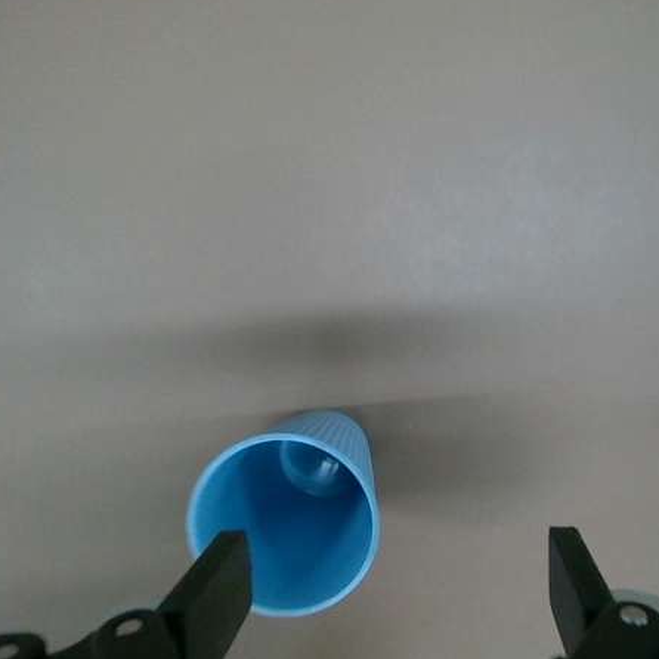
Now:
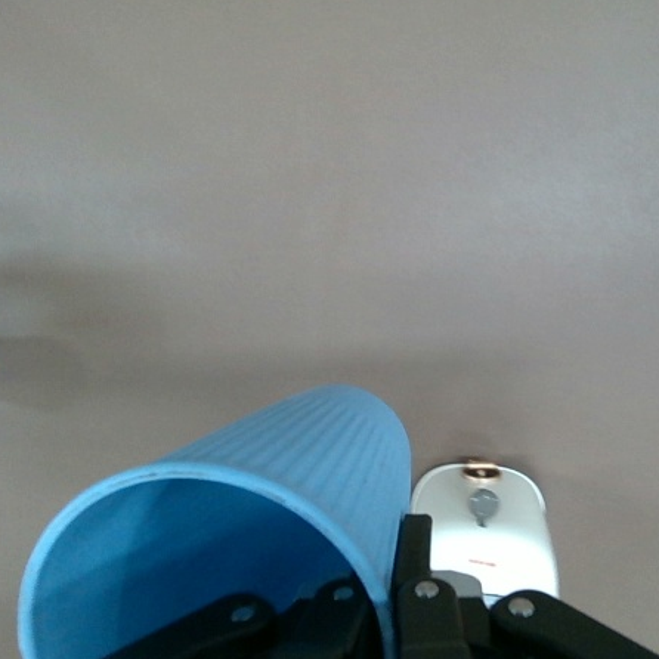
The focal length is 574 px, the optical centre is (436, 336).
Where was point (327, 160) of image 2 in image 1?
[23, 285]
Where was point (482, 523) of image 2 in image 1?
out of view
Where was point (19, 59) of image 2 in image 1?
out of view
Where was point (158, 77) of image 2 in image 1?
out of view
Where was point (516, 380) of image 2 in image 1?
[360, 625]
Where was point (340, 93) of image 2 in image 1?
[39, 174]
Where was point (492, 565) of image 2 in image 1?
out of view
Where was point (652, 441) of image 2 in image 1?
out of view
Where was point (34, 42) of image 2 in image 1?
out of view
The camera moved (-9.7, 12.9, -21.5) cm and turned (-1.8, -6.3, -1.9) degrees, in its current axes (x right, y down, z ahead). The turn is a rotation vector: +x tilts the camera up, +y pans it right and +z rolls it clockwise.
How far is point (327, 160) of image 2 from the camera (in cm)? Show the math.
Same point in image 1: (23, 285)
Lens distortion: small
With the camera's turn undone = (23, 285) rotated by (1.8, 6.3, 1.9) degrees = (113, 259)
Disparity in x = 113 - 327 = -214 px
Pixels from centre = 113 - 436 = -323 px
Depth = (focal length * move right - pixels from centre * move ahead) / disparity = (574 * (-9.7) - (-323) * (-21.5)) / (-214) = (-5567.8 - 6944.5) / (-214) = -12512.3 / (-214) = 58.5 cm
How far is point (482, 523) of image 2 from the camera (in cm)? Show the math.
Same point in image 1: out of view, so can't triangulate
Depth by eye ≈ 46.4 cm
